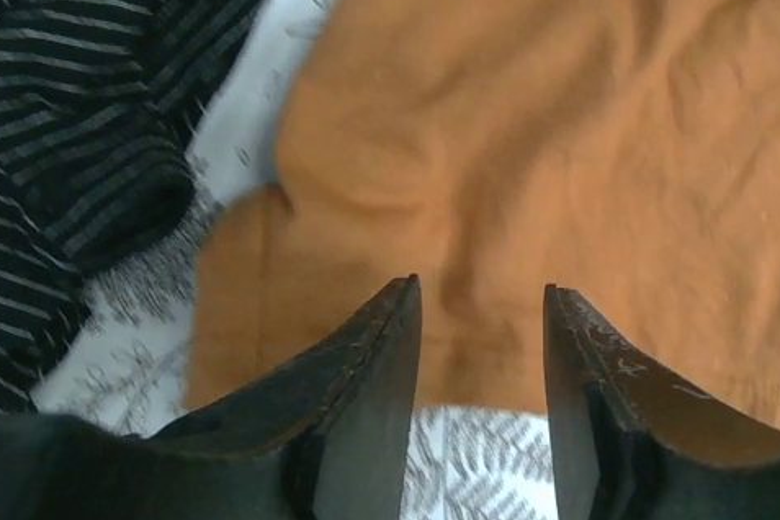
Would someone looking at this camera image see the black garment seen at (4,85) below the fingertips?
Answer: No.
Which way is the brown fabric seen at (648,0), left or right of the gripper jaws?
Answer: Right.
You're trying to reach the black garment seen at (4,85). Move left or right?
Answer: Left.
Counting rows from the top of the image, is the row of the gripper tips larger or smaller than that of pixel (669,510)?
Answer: Smaller.
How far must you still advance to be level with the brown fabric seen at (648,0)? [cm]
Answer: 8 cm.
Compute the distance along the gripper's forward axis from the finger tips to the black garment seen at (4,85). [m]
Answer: 0.03 m.
